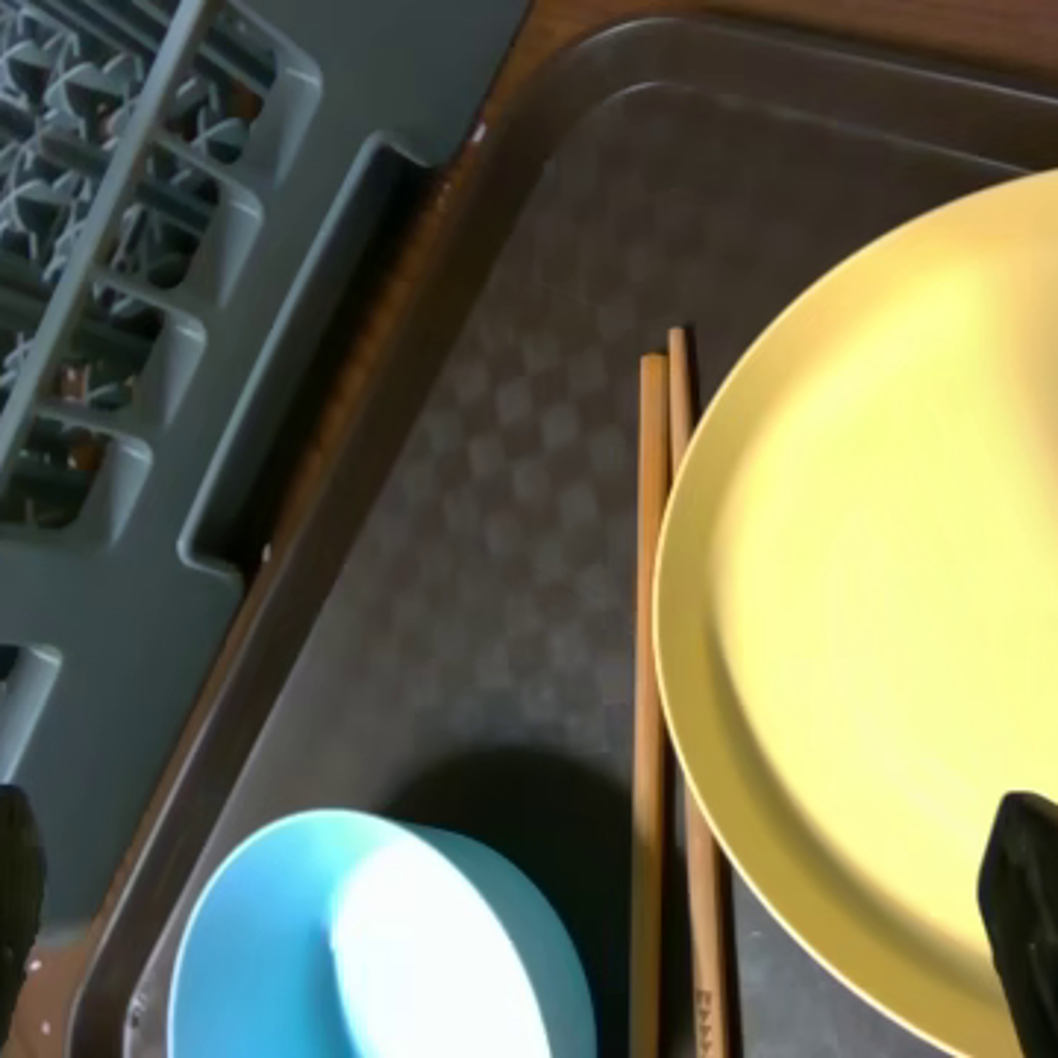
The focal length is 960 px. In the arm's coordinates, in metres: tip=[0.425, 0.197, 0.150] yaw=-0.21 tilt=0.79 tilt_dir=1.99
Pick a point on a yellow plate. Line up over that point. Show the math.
Yellow plate: at (1053, 553)
Spot straight below the gripper: (834, 777)
Error right in the image ≈ 0.050 m
Error up in the image ≈ 0.050 m
Image right, in the arm's axes = (cos(yaw), sin(yaw)) = (cos(-0.21), sin(-0.21)) = (0.978, -0.208)
Image up, in the arm's axes = (-sin(yaw), cos(yaw)) = (0.208, 0.978)
Move = error right × image right + error up × image up = 0.050 × (0.978, -0.208) + 0.050 × (0.208, 0.978) = (0.059, 0.038) m
Goal = tip + move = (0.425, 0.197) + (0.059, 0.038) = (0.484, 0.235) m
Length of the move = √(0.059² + 0.038²) = 0.070 m
Lined up to begin with (within 0.02 m)? 0.070 ≥ 0.02, so no
